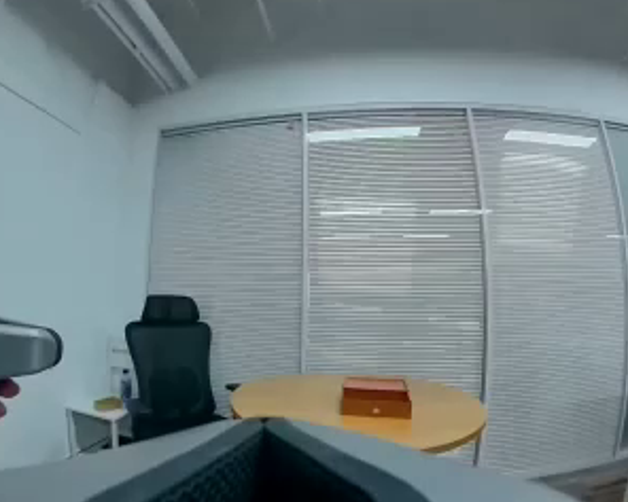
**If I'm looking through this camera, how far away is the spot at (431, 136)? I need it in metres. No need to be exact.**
2.01 m

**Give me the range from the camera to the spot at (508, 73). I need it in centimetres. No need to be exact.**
202 cm

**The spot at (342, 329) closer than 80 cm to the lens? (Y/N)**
N

